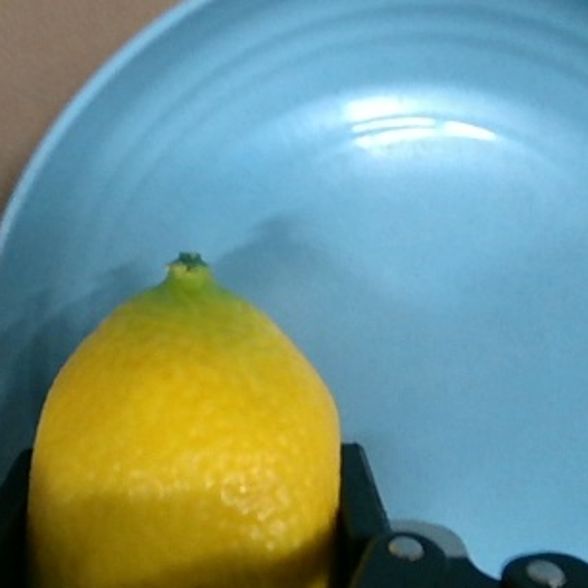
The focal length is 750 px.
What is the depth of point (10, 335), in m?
0.151
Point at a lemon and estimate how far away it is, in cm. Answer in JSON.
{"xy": [183, 498], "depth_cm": 10.9}
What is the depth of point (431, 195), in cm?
16.5
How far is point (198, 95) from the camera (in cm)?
15.8
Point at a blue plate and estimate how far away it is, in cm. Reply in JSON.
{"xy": [525, 183], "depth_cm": 16.4}
